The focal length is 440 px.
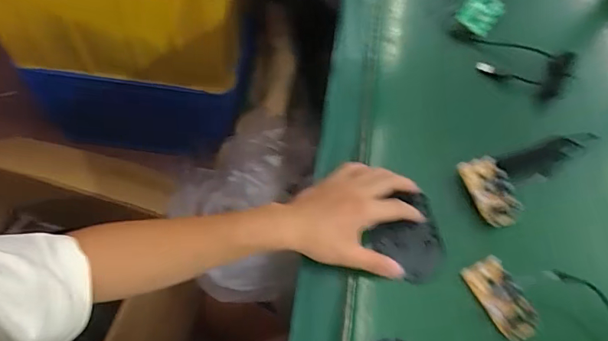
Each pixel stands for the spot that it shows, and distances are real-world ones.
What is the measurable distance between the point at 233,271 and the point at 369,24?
0.451m

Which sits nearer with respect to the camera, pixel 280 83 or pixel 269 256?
pixel 269 256

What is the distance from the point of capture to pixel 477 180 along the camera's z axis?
1.741 feet

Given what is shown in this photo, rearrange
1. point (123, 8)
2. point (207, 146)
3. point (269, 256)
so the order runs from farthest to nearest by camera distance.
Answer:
point (207, 146), point (123, 8), point (269, 256)

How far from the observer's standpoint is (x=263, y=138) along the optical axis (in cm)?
97.9

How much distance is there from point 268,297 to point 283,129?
40.5 cm

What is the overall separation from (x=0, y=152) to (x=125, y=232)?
29.51 inches

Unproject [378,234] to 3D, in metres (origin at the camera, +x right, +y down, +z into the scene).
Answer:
(0.084, 0.073, 0.497)

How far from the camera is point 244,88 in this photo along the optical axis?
1.326 metres

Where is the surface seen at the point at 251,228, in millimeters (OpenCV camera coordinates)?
(-54, 60, 442)

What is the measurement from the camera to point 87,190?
2.930 feet

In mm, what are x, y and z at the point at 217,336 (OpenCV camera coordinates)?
(-203, 391, 1001)

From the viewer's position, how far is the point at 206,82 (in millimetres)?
1132

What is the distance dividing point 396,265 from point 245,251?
16.1 cm

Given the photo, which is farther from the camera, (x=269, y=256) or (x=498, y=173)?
(x=269, y=256)

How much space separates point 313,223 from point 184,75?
799 mm

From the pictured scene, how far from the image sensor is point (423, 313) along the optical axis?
1.554 feet

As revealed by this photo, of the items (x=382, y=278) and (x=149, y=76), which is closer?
(x=382, y=278)

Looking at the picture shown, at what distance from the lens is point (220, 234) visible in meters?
0.441

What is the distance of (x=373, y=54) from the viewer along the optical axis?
652 millimetres

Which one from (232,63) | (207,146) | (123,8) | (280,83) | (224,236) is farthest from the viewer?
(207,146)

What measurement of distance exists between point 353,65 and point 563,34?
0.548 metres

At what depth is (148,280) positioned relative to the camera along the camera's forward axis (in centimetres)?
44.0
